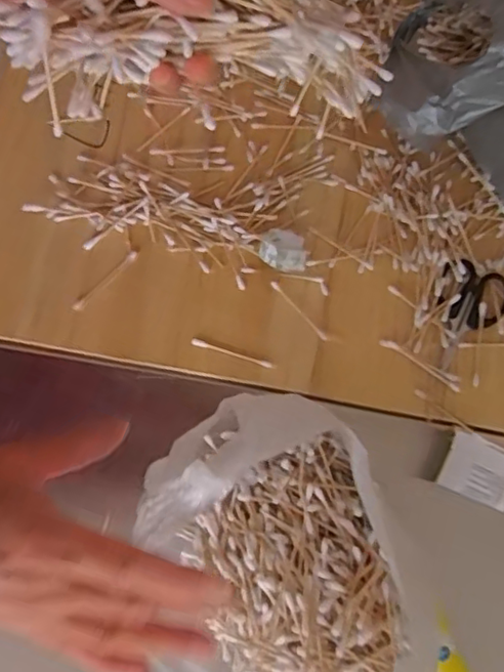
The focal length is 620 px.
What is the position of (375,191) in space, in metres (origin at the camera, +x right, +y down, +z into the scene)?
(0.114, -0.135, 0.554)

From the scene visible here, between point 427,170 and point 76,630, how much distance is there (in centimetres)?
44.8

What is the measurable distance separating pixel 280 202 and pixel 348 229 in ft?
0.224

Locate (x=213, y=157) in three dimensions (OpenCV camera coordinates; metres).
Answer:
(-0.037, -0.171, 0.573)

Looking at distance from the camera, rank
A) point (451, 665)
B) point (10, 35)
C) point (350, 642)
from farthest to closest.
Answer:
point (451, 665)
point (350, 642)
point (10, 35)

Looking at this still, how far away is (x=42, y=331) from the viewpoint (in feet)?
1.823

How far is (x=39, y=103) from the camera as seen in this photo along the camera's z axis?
570mm

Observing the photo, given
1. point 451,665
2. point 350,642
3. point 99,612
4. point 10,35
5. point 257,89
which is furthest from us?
point 257,89

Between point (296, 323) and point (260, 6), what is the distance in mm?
309

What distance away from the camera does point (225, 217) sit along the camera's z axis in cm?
55.5

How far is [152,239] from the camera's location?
56.5cm

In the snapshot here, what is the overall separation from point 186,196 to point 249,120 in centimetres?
10.0

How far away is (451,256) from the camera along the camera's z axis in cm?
53.1

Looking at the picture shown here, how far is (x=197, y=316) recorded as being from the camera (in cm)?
55.0

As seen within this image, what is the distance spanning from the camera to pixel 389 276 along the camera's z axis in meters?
0.544

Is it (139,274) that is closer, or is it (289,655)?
(289,655)

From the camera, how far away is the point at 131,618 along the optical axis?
30.3 cm

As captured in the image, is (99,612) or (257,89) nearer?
(99,612)

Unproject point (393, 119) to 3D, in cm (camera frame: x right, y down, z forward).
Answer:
(11.8, -18.0, 48.8)

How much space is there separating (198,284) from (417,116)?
0.779 ft

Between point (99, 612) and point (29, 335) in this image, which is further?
point (29, 335)

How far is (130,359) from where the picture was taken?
54.8 cm

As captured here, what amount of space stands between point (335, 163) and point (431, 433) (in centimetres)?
26.7
